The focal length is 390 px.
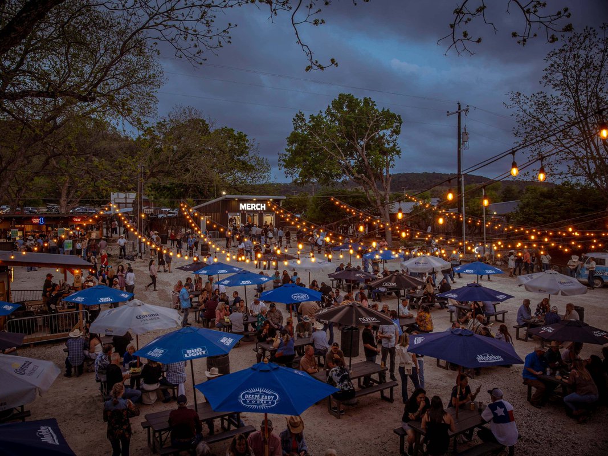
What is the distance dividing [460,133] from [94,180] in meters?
24.7

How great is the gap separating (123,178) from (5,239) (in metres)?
18.7

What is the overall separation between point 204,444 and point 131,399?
9.85 feet

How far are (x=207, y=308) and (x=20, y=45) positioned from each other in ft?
37.1

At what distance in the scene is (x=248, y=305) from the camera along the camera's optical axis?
17.2 metres

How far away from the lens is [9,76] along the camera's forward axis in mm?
10230

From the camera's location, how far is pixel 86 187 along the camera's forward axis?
90.9 feet

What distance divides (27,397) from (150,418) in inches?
78.7

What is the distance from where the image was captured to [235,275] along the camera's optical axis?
46.1ft

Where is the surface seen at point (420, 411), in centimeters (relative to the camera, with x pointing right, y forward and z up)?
(198, 671, -312)

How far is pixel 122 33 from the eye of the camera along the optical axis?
12.9 meters

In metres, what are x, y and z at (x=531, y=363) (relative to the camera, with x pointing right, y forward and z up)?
(5.06, 8.85, -3.02)

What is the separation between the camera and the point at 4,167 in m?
17.5

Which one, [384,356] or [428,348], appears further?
[384,356]

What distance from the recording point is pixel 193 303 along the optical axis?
16.0 meters

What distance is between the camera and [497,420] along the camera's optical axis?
6.51 metres

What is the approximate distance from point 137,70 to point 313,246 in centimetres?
1857

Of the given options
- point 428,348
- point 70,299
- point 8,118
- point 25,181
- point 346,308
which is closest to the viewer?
point 428,348

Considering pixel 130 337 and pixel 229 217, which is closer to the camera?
pixel 130 337

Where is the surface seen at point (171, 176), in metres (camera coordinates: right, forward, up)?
(-11.42, 33.18, 4.38)

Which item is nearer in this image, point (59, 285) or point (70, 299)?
point (70, 299)

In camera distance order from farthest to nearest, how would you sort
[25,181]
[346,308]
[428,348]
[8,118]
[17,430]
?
[25,181], [8,118], [346,308], [428,348], [17,430]

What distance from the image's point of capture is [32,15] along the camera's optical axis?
187 inches
